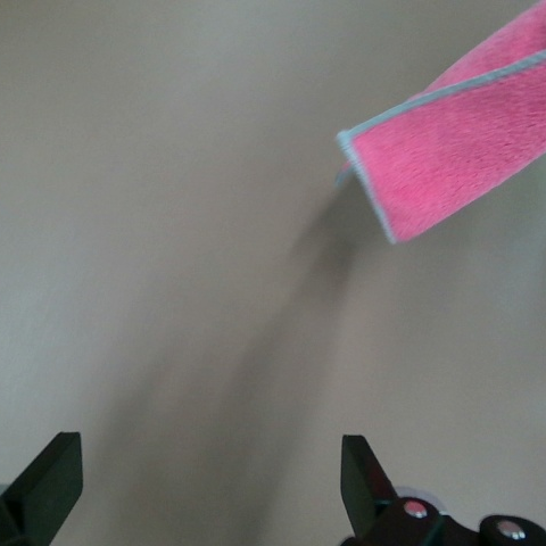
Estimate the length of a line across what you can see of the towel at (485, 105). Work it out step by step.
Actual size ≈ 8.0 cm
Opposite edges: (457, 62), (525, 165)
Apparent size = √((525 - 457)² + (165 - 62)²) = 123 px
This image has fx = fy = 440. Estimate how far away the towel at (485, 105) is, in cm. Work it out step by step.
Depth = focal length × actual size / apparent size = 440 × 8.0 / 123 = 28.6 cm
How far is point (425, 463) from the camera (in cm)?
42.5
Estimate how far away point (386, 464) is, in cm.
41.0
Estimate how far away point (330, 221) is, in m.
0.446
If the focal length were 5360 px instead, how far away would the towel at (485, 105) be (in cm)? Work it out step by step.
Depth = focal length × actual size / apparent size = 5360 × 8.0 / 123 = 348.6 cm
